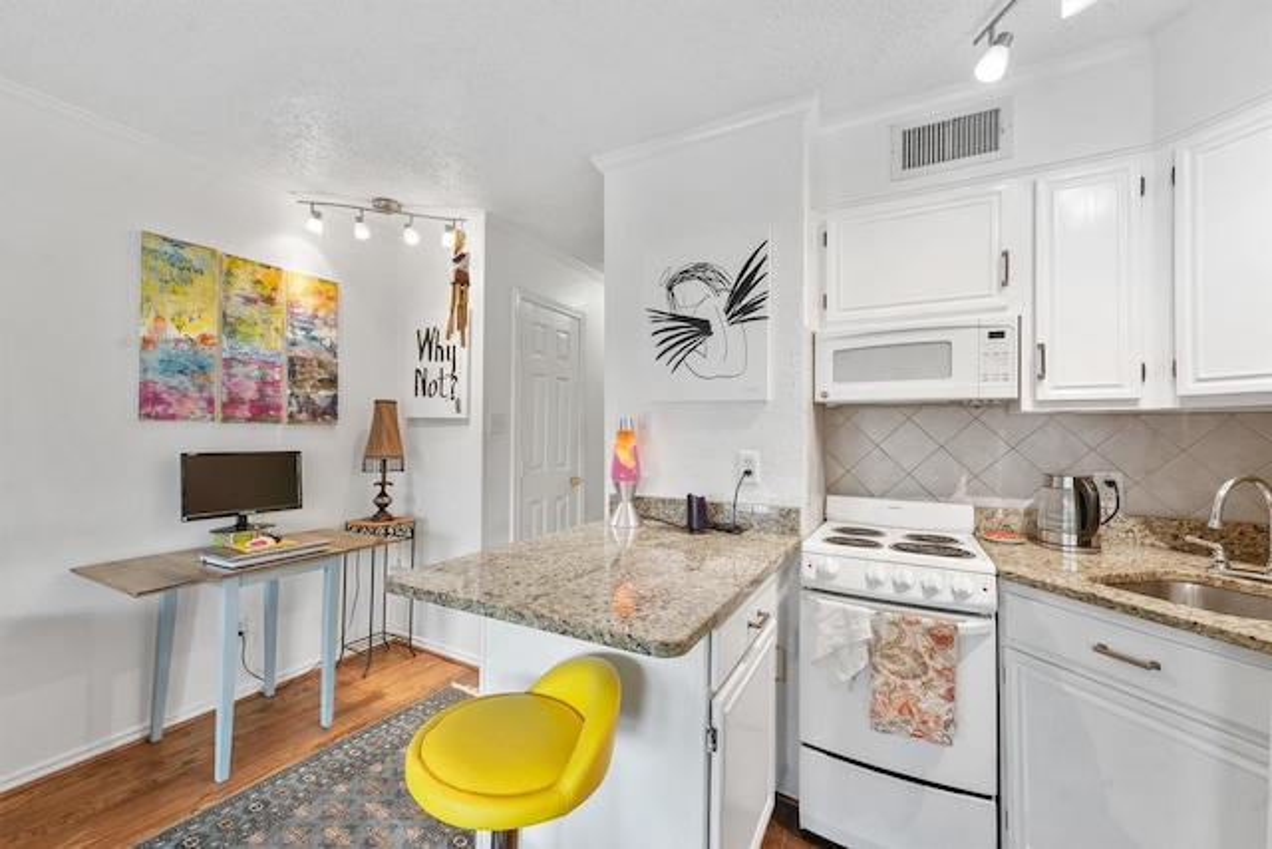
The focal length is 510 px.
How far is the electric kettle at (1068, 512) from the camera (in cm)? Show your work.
Edge pixels: (1068, 475), (1068, 550)
Physical size ≈ 25.5 cm
Size in pixels = 550 - 475 = 75 px
Depth = focal length * physical size / size in pixels = 510 * 25.5 / 75 = 173.4 cm
